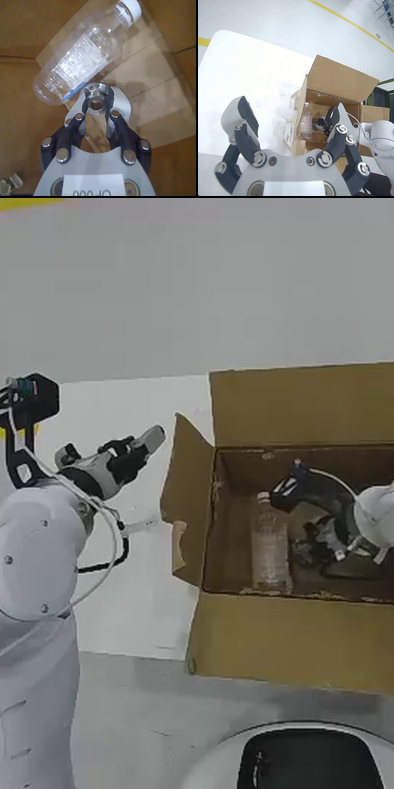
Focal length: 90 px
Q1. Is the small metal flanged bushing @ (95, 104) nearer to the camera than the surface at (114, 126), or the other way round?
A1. The surface at (114, 126) is the nearer one.

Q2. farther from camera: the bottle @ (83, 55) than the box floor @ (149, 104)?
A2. No.

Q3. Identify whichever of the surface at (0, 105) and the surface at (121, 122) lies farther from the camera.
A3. The surface at (0, 105) is more distant.

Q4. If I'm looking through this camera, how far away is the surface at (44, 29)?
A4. Somewhere near 139 mm.

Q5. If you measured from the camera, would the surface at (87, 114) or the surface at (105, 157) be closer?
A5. The surface at (105, 157) is closer.

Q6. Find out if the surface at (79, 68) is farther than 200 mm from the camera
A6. No.

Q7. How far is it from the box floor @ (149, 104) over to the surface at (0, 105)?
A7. 220 mm

